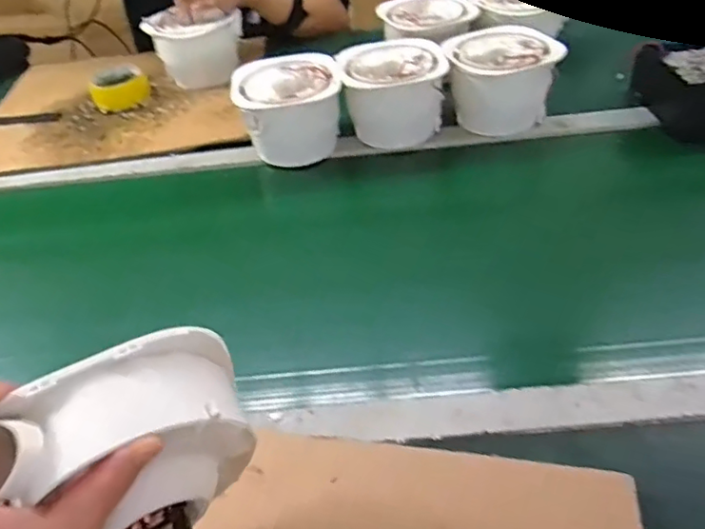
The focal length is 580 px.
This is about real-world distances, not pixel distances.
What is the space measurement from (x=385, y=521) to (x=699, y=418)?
0.26m

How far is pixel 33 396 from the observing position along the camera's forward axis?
273mm

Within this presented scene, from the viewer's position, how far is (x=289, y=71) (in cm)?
77.4

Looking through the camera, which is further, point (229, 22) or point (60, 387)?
point (229, 22)

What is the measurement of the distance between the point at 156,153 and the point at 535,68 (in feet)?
1.73

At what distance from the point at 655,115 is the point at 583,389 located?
1.479 feet

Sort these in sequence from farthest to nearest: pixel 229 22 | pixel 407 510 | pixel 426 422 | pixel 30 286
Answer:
pixel 229 22
pixel 30 286
pixel 426 422
pixel 407 510

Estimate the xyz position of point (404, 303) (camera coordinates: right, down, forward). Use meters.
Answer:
(0.061, 0.045, 0.669)

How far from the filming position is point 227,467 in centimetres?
34.3

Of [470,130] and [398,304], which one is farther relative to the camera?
[470,130]

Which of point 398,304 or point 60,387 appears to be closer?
point 60,387

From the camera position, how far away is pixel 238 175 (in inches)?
29.92

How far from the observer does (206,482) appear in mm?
318

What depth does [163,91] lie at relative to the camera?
3.234 feet

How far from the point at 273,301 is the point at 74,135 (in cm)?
46.2

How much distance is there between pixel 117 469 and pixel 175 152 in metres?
0.64

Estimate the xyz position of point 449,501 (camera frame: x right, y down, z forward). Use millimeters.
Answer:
(68, 167, 405)

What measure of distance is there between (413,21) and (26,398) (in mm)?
772

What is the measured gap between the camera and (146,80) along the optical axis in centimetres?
97.6

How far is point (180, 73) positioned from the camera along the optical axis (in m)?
0.97

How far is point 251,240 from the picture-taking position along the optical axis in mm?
712

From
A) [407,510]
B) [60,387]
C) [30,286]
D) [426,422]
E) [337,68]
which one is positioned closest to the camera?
[60,387]

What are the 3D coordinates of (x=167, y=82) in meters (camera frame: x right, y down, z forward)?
(-0.323, -0.319, 1.007)
